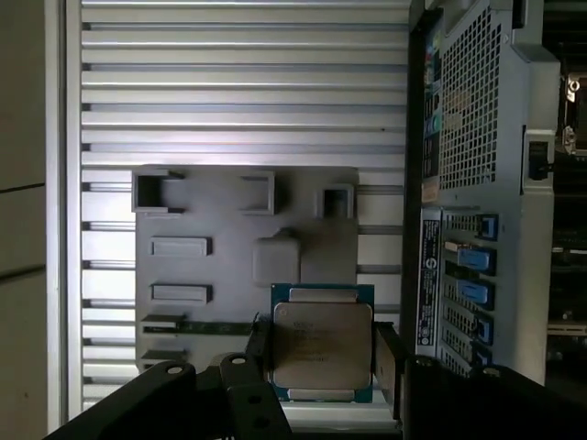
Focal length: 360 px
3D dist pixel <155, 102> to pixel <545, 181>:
33.4 cm
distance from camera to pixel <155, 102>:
35.9 cm
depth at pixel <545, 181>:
18.4 cm
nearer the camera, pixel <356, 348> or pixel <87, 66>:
pixel <356, 348>
